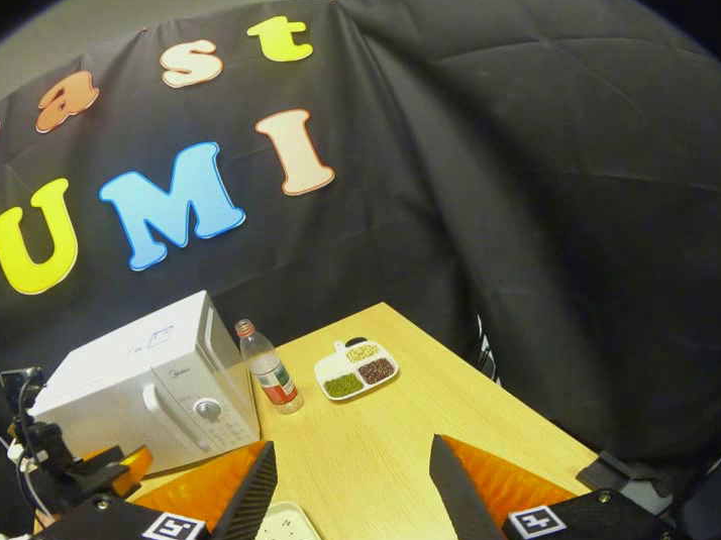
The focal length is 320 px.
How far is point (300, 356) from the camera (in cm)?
75.5
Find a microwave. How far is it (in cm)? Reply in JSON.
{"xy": [149, 388], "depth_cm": 40.6}
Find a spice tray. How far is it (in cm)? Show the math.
Pixel: (361, 365)
Edges: (318, 382), (386, 350)
Apparent span = √((386 - 318)² + (382 - 350)²) = 75 px
True span ≈ 15.4 cm
Distance = focal length × true span / apparent span = 320 × 15.4 / 75 = 65.7 cm
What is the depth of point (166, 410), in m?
0.417
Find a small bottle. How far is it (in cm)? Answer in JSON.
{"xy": [252, 342], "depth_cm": 52.3}
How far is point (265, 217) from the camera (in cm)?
80.3
